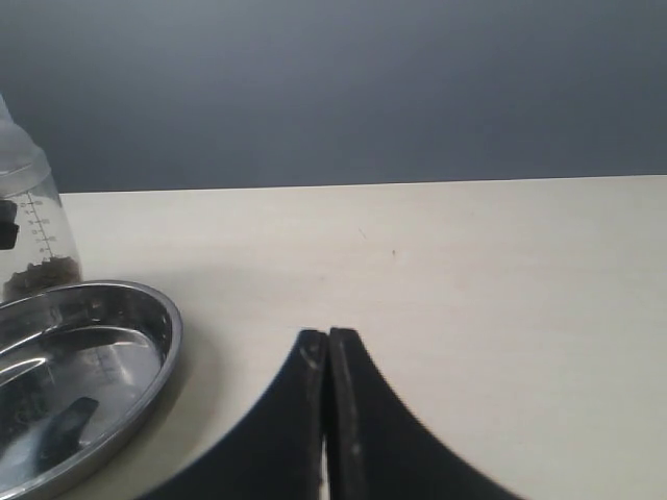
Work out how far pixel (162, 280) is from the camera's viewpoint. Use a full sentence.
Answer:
In this image, the depth of pixel (162, 280) is roughly 503 millimeters.
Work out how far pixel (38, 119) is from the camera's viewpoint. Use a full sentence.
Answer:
In this image, the depth of pixel (38, 119) is roughly 870 millimeters.
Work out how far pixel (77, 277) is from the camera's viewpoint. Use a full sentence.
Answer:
In this image, the depth of pixel (77, 277) is roughly 459 millimeters.
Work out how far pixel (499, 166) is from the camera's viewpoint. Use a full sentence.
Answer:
In this image, the depth of pixel (499, 166) is roughly 777 millimeters.
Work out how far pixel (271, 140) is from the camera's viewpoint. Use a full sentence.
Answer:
In this image, the depth of pixel (271, 140) is roughly 820 millimeters.
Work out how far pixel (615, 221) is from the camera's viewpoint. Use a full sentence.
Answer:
In this image, the depth of pixel (615, 221) is roughly 506 millimeters.
